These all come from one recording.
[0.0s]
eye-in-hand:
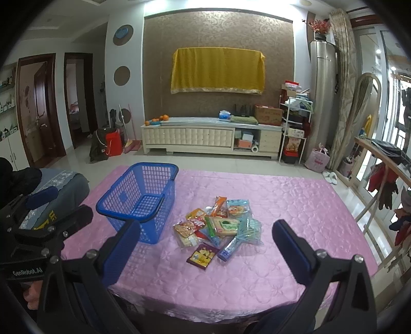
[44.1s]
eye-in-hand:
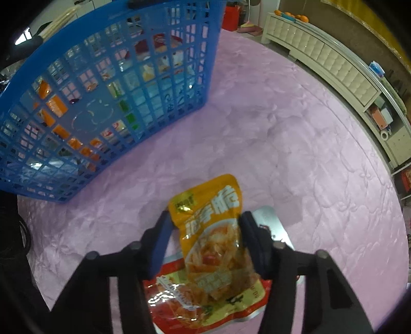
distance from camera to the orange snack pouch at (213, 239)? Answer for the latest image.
It's about 10 cm away.
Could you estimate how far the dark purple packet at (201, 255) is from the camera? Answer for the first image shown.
Maybe 36 cm.
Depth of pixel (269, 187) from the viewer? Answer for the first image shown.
It's about 63 cm away.
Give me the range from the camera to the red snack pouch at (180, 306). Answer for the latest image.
The red snack pouch at (180, 306) sits about 10 cm away.
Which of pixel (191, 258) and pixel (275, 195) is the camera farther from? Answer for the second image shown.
It would be pixel (275, 195).
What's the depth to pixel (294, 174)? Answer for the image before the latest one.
Roughly 160 cm.
